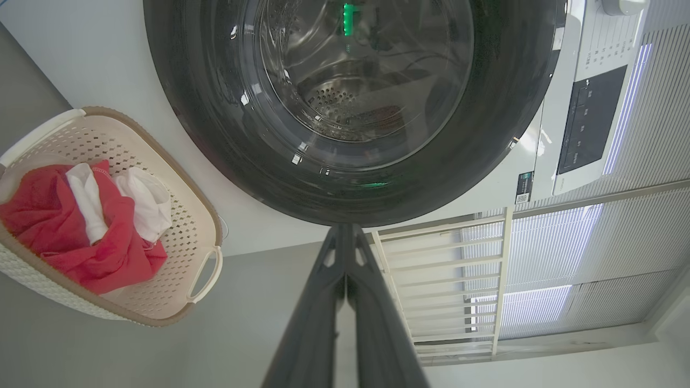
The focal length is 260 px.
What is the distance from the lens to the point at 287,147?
1.425 ft

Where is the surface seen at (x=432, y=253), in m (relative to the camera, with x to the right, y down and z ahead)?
(0.595, 0.326, 1.790)

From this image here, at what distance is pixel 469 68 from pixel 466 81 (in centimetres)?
1.7

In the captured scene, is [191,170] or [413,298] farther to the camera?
[413,298]

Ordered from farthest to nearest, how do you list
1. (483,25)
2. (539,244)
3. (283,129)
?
(539,244) → (283,129) → (483,25)

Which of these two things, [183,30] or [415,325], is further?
[415,325]

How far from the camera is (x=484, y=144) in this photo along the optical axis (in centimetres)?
37.0

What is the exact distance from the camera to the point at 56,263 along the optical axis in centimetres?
27.2

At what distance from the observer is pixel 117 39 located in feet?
1.193

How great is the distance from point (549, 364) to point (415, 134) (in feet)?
9.464

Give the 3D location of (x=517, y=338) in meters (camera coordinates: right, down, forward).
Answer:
(1.663, 1.282, 2.455)

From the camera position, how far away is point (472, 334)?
2236 millimetres

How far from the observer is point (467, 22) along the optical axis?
31.4 centimetres

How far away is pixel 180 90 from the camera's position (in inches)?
14.13

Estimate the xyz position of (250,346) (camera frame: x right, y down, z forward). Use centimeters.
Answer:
(-28.8, 42.9, 78.9)

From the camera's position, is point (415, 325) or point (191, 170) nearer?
point (191, 170)

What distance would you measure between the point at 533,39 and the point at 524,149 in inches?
6.70

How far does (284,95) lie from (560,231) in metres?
2.096

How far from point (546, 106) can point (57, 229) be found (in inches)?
26.96

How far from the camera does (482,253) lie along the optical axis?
1.749 metres

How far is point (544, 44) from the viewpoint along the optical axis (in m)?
0.283

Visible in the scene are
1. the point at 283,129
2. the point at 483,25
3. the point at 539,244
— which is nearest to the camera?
the point at 483,25

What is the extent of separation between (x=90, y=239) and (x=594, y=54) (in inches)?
27.69
